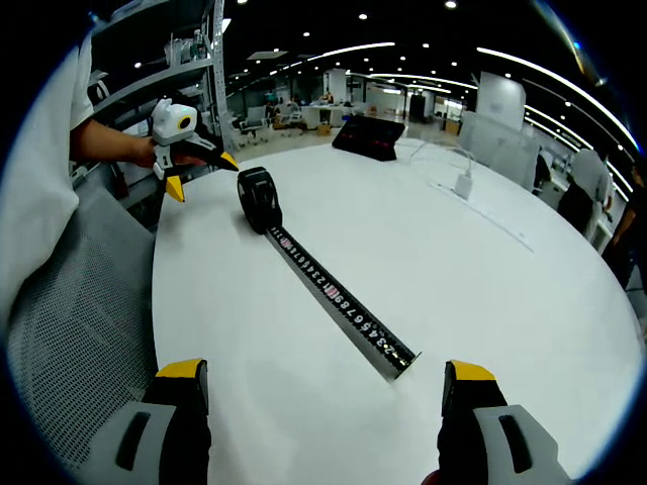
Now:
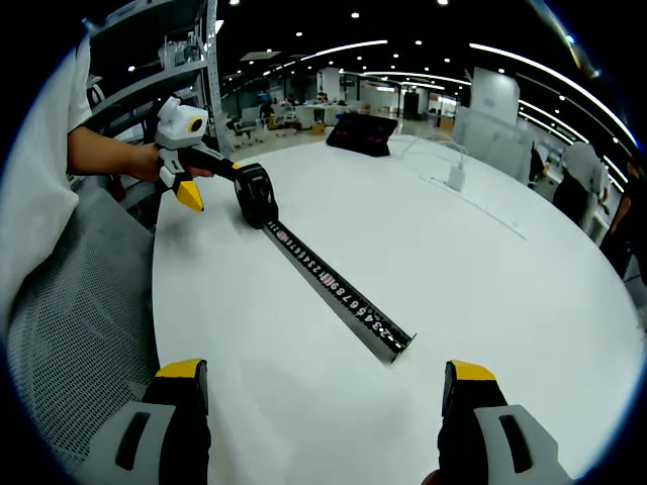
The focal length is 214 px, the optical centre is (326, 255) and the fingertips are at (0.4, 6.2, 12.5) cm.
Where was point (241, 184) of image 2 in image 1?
[244, 188]
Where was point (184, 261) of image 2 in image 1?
[184, 261]
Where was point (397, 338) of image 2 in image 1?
[401, 354]
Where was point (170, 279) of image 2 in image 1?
[170, 279]
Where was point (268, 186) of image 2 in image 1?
[272, 191]
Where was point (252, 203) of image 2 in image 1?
[255, 208]
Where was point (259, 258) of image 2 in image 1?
[261, 262]
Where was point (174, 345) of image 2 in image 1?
[175, 347]
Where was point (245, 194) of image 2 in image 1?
[248, 199]
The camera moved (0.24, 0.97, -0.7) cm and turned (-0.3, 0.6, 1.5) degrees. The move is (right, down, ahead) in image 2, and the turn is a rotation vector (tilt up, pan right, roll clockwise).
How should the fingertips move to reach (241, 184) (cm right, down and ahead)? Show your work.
In image 1: (244, 188)
Lens distortion: small
Without the rotation = (244, 188) rotated by (0.3, -0.6, -1.5) degrees = (240, 189)
Shift in y = 189 − 184 = 5 px, too small to triangulate
Depth ≈ 28.4 cm
Right of the camera ≈ -12.5 cm
Down from the camera ≈ -10.5 cm
From the fingertips = (right, down, depth) − fingertips = (-12.5, -10.5, 28.4) − (0.4, 6.2, 12.5) = (-12.9, -16.7, 15.9) cm
Between the fingers? no
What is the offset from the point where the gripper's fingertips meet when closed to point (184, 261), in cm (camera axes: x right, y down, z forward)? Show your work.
In image 1: (184, 261)
Lens distortion: too large to triangulate
Depth ≈ 24.6 cm
Right of the camera ≈ -19.4 cm
Down from the camera ≈ 0.7 cm
From the fingertips = (right, down, depth) − fingertips = (-19.4, 0.7, 24.6) − (0.4, 6.2, 12.5) = (-19.8, -5.5, 12.1) cm
Between the fingers? no
